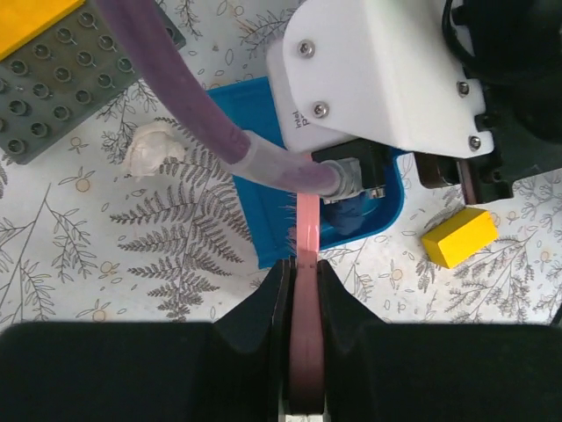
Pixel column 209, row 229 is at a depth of 271 millimeters.
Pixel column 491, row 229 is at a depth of 283 millimeters.
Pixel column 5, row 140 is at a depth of 238 millimeters.
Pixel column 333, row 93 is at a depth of 116 millimeters.
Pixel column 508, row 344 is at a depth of 32 millimeters.
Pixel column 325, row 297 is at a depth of 100 millimeters.
